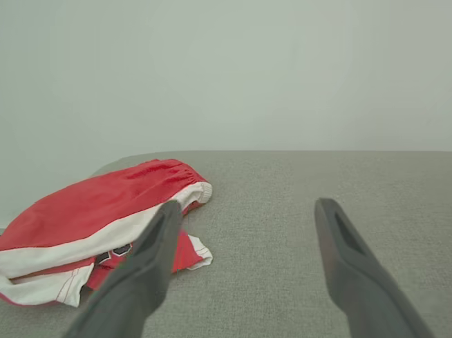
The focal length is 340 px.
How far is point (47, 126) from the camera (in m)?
0.706
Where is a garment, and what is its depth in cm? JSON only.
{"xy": [60, 247], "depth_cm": 27.2}
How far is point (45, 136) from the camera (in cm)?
71.9
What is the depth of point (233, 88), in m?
0.638
